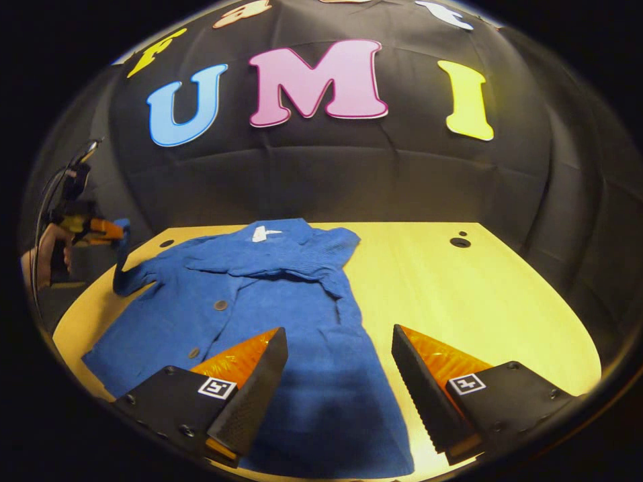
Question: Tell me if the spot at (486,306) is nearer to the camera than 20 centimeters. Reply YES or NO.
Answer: NO.

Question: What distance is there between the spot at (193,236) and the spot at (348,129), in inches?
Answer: 23.1 inches.

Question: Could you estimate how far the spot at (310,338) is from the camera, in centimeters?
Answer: 24.2 centimeters.

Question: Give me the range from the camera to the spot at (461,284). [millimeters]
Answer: 311 millimeters.

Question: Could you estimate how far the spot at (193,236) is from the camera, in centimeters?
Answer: 61.5 centimeters.

